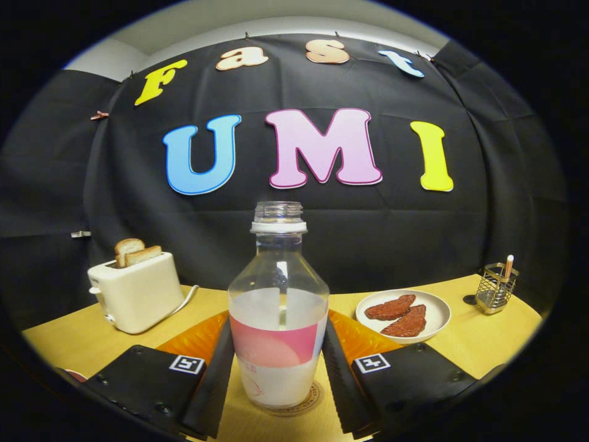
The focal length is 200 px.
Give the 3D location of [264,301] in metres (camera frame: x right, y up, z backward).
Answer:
(-0.015, -0.046, -0.093)

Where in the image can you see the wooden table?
(80, 344)

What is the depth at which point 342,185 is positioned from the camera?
0.57m

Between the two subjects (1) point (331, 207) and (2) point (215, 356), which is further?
(1) point (331, 207)

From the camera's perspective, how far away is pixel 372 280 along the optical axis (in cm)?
59.1

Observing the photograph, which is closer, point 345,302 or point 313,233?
point 345,302

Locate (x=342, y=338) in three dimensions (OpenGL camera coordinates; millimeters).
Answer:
(29, -78, -96)

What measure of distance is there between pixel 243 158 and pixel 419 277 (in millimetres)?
747

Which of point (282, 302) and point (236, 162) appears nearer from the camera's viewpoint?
point (282, 302)

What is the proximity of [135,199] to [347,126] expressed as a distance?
2.821 feet

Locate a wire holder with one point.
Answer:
[496, 287]

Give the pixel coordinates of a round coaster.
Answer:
(307, 402)

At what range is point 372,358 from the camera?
0.211 feet

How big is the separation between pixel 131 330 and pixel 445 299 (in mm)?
715

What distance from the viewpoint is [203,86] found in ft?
1.91

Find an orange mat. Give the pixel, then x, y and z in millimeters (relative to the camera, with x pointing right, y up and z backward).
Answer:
[196, 337], at (-57, -78, -88)

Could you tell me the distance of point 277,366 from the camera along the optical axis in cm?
8.7

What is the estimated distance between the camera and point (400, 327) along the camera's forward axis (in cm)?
26.8

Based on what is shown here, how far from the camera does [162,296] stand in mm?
350

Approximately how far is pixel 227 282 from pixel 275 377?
23.38 inches

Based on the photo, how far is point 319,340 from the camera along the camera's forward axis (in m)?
0.10

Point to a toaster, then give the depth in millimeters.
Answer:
(138, 298), 278 millimeters
